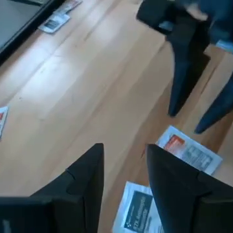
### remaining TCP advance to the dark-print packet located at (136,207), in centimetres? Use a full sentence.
The axial distance from the jaws to the dark-print packet located at (136,207) is 7.4 centimetres.

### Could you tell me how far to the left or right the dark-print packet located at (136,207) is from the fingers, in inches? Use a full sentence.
Taken left-right from the claw, the dark-print packet located at (136,207) is located 0.7 inches to the right.

